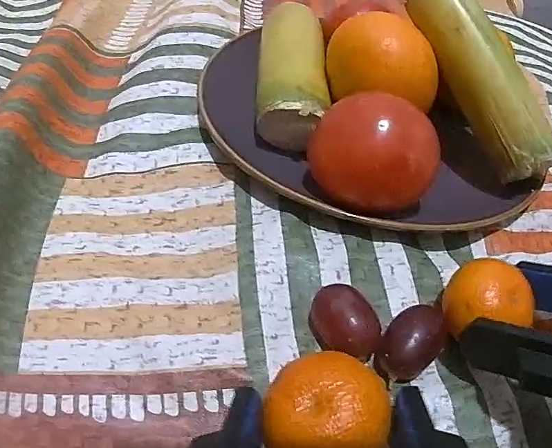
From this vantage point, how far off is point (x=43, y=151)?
0.186 m or so.

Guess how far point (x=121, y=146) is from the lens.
About 0.202 m.

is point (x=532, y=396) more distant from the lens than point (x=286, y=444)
Yes.

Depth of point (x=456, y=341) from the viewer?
Close to 0.139 m.

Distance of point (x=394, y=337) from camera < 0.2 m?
Yes.

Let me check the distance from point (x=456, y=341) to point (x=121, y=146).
Best guess: 0.176 m.

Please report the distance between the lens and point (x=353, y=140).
0.148 m from the camera.

